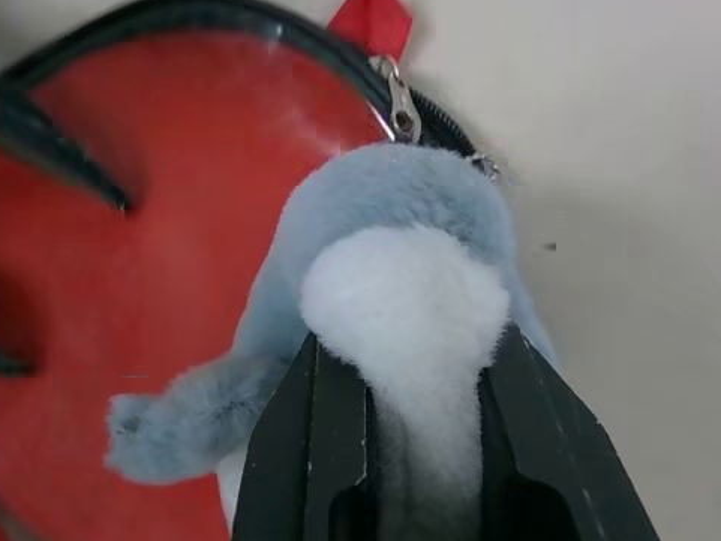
<question>Relative to the camera, is the point at (60, 54) farther off than the fluffy blue-grey plush charm located at (385, 260)? Reply YES or NO.</question>
<answer>YES.</answer>
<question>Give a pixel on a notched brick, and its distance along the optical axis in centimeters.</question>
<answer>Can't see any notched brick.</answer>
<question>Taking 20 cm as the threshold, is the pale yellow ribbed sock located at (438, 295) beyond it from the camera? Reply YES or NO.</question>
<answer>Not found.</answer>
